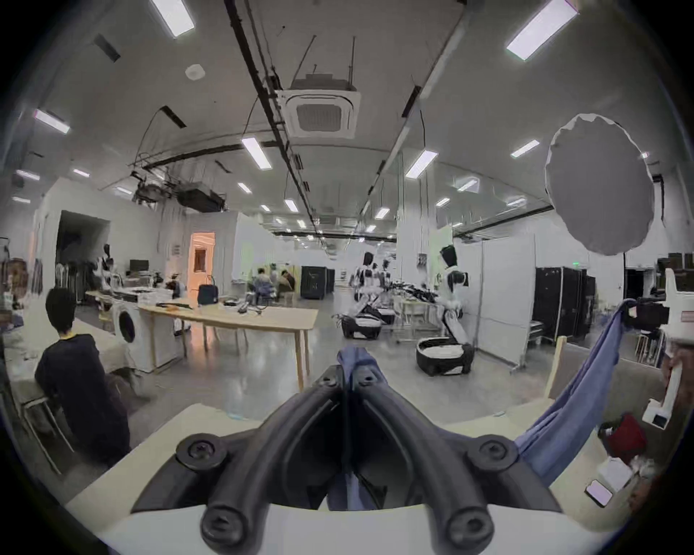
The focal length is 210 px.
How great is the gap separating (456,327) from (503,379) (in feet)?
3.013

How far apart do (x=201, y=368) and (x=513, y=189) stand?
10510 mm

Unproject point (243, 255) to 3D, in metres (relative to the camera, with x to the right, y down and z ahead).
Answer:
(-3.598, -0.799, 6.539)

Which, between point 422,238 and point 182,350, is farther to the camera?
point 422,238

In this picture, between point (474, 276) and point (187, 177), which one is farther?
point (187, 177)

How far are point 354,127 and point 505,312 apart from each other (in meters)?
3.429

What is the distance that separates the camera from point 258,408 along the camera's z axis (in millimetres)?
1404

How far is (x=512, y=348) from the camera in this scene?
6.853ft

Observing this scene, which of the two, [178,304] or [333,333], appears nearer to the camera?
[178,304]

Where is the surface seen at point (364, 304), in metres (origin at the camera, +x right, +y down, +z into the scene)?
(0.308, 0.470, 3.650)

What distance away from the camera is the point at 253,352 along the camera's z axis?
258.5 cm

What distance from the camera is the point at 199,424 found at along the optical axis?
58.0 centimetres

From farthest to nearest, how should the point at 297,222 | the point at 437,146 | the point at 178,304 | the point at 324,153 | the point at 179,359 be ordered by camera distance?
the point at 297,222 > the point at 324,153 > the point at 437,146 > the point at 179,359 > the point at 178,304

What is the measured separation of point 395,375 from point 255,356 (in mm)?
1826

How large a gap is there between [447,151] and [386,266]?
4233 millimetres

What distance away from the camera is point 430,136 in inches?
178.42

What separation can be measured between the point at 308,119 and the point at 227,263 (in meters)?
5.237

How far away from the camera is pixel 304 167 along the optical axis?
271.43 inches

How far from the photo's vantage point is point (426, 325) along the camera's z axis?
4511 millimetres

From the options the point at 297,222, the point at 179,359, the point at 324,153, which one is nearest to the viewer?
the point at 179,359

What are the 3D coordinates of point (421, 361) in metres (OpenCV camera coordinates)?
(0.894, 0.999, 2.241)

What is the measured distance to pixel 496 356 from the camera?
236.1 centimetres

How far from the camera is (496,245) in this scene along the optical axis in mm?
2539
